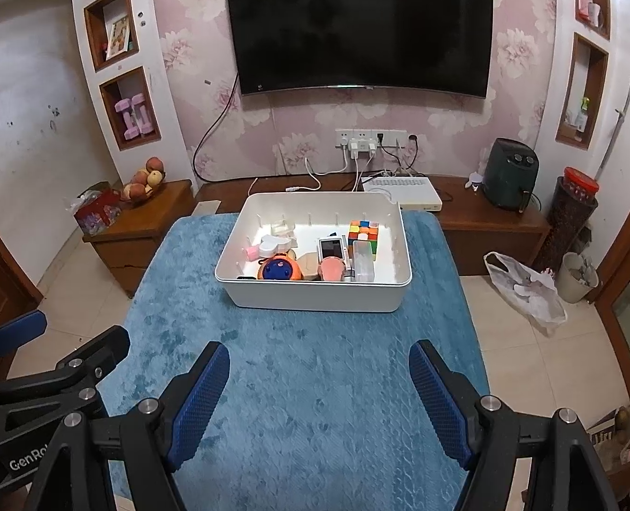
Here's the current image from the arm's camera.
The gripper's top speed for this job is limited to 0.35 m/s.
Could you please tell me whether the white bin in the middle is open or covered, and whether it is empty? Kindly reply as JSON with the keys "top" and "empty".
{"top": "open", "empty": false}
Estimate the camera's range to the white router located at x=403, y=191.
1.187 metres
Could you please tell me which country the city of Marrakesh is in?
Marrakesh is in Morocco.
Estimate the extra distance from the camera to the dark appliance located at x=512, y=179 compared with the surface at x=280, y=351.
0.601 metres
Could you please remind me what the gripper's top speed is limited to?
It is 0.35 m/s.
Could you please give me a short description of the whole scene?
The photo shows a room with a screen mounted on a pink floral wall above a low wooden bench. In front of it, a container of small items, including a colourful puzzle cube, sits on a cloth-covered surface. Black gripper fingers with blue pads reach in from the bottom of the view.
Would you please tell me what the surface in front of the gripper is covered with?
It is covered with a blue, textured cloth.
